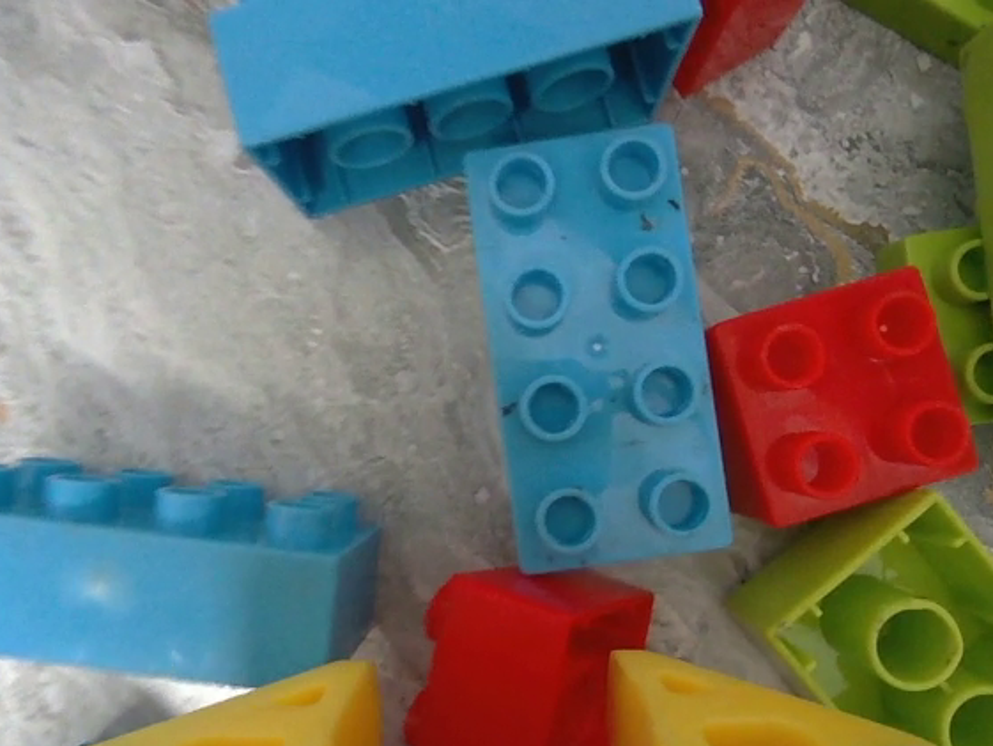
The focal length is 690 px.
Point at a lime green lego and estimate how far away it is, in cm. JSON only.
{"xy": [949, 257], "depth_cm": 10.6}
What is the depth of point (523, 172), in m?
0.102
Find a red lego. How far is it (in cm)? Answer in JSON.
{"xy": [839, 408], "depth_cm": 10.1}
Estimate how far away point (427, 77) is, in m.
0.090
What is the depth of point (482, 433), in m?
0.121
